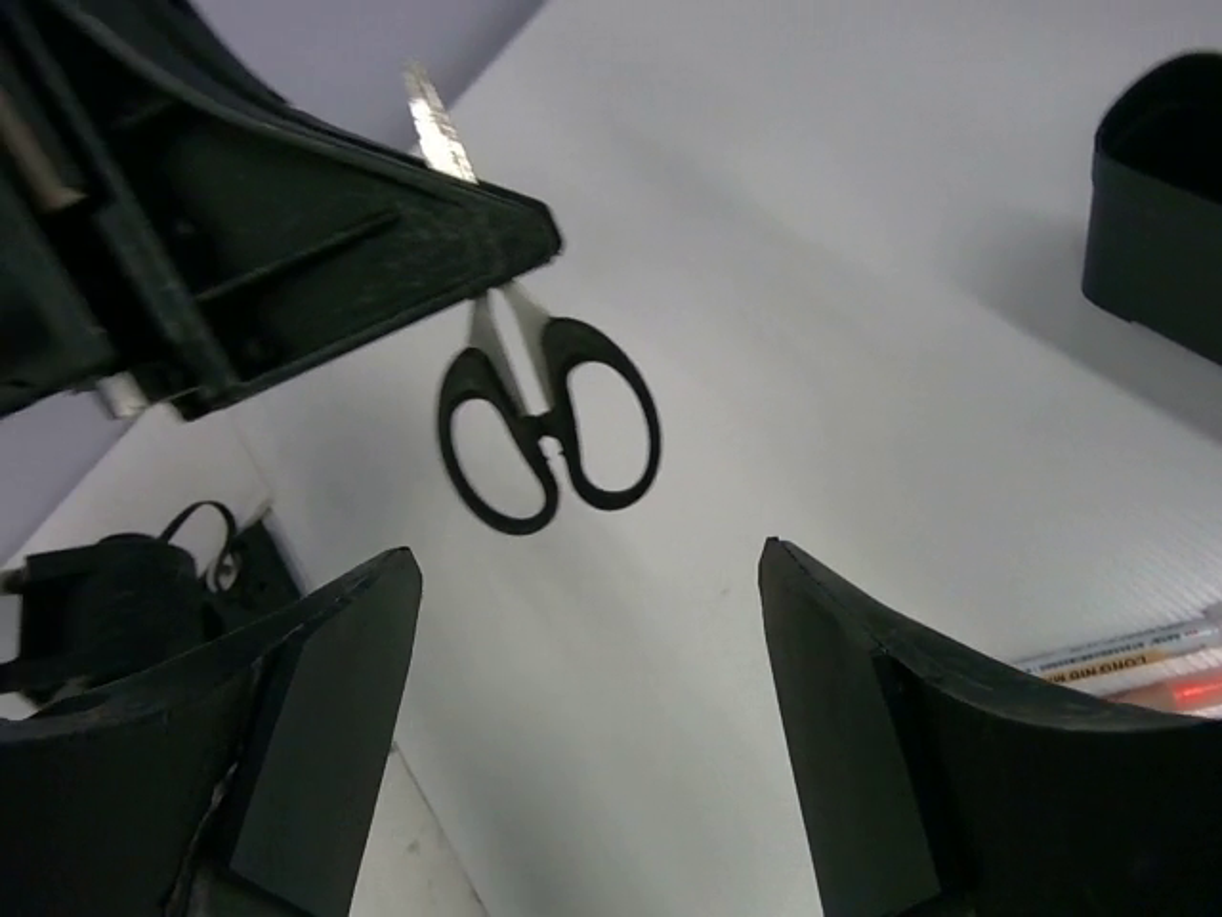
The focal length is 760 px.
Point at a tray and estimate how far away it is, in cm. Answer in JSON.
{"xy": [1165, 190], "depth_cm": 24.0}
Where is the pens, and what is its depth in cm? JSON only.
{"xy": [1127, 669], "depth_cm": 28.0}
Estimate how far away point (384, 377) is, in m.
0.514
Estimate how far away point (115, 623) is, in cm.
34.3
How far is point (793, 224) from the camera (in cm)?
41.4
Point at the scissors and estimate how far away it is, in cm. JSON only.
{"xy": [545, 430], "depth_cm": 20.2}
